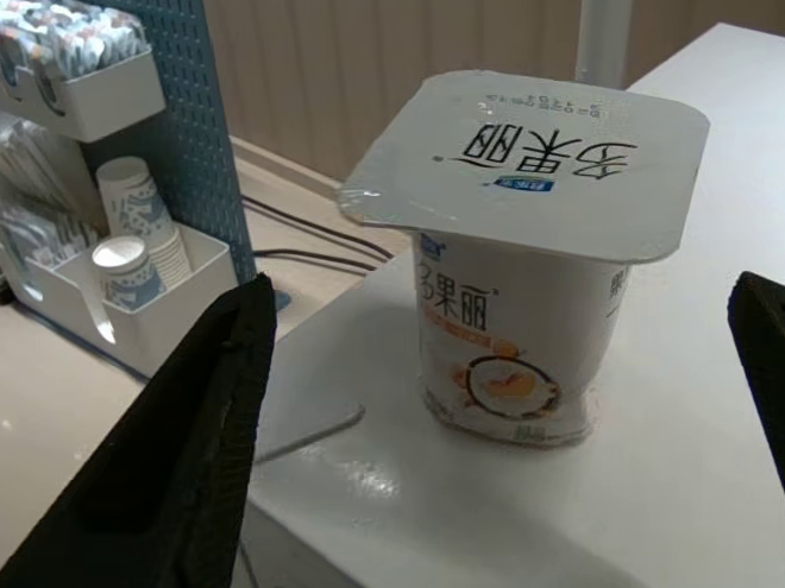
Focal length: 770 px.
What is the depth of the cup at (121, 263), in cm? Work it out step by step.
Actual size ≈ 8.3 cm
Opposite edges: (108, 237), (142, 305)
Apparent size = sqrt((142 - 108)^2 + (305 - 237)^2) = 76 px
Distance = focal length * actual size / apparent size = 770 * 8.3 / 76 = 84.1 cm
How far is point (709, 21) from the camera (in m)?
0.68
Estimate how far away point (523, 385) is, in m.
0.16
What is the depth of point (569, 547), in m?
0.15
